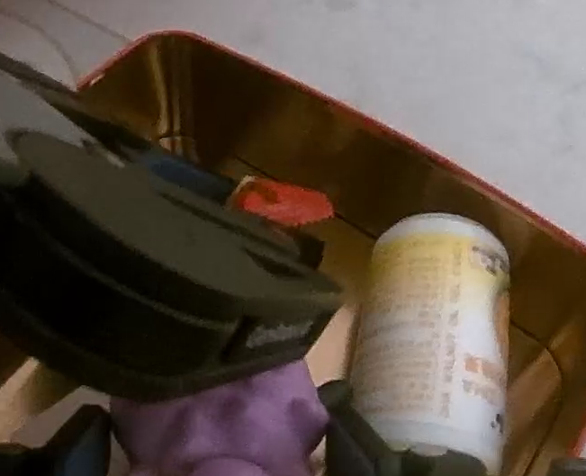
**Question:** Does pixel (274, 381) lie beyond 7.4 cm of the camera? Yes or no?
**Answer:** yes

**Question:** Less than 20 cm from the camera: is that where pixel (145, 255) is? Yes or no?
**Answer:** yes

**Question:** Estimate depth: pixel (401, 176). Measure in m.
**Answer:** Maybe 0.212 m.

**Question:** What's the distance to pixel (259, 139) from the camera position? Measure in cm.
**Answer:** About 24.1 cm from the camera.

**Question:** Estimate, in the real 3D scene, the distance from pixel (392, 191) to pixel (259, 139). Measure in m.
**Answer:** 0.054 m or so.

